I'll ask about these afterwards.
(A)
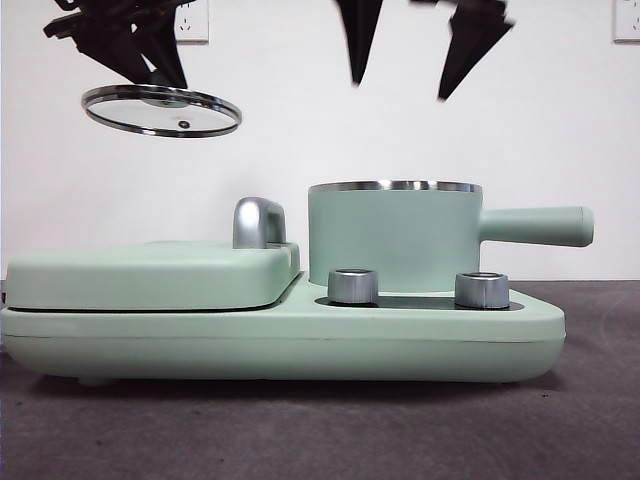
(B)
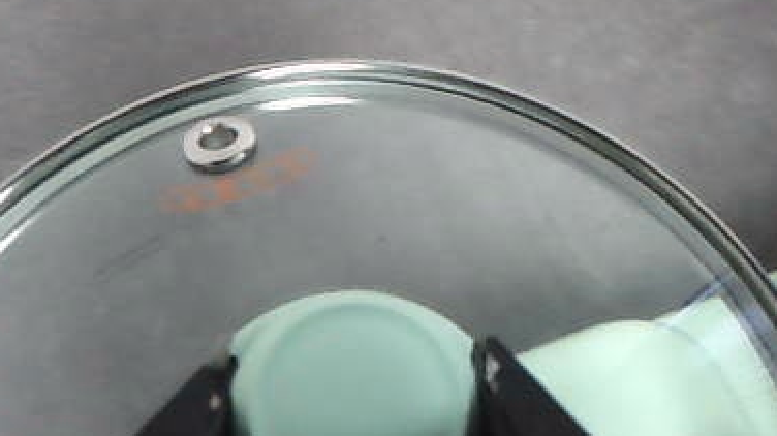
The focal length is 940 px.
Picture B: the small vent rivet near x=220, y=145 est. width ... 1.3 cm
